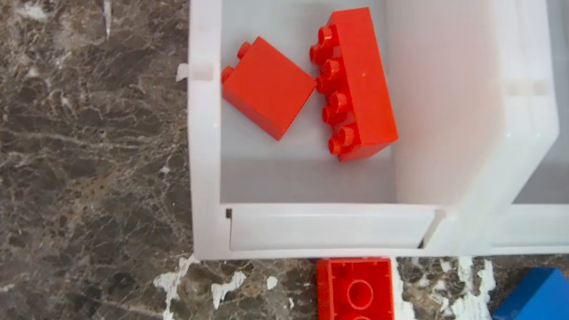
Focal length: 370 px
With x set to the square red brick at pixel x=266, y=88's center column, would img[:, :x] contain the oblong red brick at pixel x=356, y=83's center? no
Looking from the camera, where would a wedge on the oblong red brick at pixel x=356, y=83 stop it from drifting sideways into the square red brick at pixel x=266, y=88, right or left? left
